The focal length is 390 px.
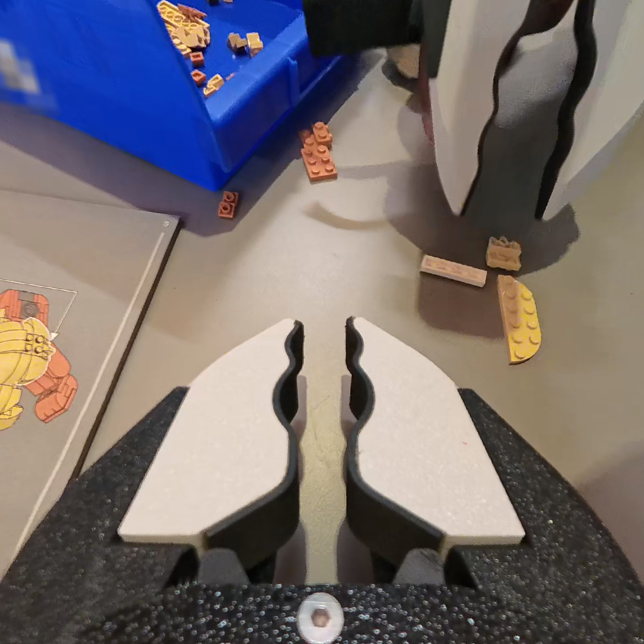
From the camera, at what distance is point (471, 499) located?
0.065 m

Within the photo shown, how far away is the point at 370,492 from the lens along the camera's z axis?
0.067 metres

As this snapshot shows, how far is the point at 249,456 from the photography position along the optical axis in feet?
0.243

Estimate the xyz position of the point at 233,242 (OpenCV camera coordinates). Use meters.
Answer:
(-0.046, -0.041, 0.207)

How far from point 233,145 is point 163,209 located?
57 mm

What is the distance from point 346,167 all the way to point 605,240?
15.0cm

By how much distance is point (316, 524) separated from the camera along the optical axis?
14.1 cm

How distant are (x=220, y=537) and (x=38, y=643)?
0.082ft

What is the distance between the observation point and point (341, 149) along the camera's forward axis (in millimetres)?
245

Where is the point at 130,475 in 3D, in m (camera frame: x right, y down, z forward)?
(-0.036, 0.029, 0.070)

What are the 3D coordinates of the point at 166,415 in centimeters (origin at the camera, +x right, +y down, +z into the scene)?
(-3.4, 2.1, 8.4)

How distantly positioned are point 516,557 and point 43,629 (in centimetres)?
6.8

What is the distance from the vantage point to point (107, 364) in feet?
0.551

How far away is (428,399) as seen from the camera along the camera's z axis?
0.293 ft

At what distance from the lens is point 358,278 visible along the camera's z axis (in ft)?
0.651

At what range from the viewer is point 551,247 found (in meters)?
0.211

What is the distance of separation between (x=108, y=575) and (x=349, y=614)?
3.6cm
